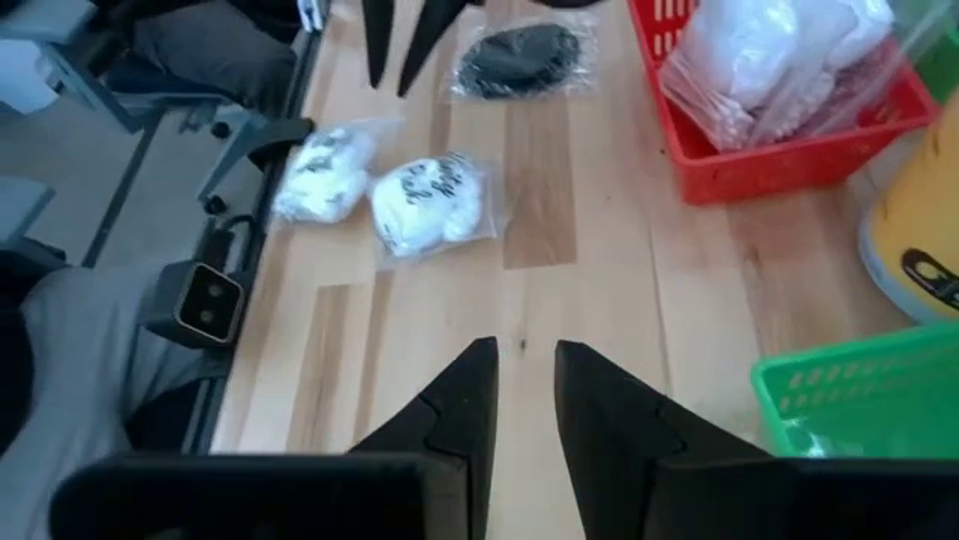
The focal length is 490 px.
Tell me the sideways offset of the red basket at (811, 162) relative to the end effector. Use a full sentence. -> The lateral move that lines the hand up with the red basket at (811, 162) is 16 centimeters to the right.
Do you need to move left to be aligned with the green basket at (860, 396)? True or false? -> false
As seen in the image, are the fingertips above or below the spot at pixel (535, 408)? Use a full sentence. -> In the image, the fingertips are above the spot at pixel (535, 408).
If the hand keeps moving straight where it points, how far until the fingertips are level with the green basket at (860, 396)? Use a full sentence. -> The forward distance from the fingertips along the approach axis to the green basket at (860, 396) is 8 centimeters.
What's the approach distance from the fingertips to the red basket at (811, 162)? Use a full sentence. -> Projected onto the approach axis, the distance from the fingertips to the red basket at (811, 162) comes to 15 centimeters.
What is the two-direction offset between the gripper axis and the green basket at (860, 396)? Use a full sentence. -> The alignment correction needed for the green basket at (860, 396) in the tool frame is 16 centimeters to the right and 7 centimeters down.
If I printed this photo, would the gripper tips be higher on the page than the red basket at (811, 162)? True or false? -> False.
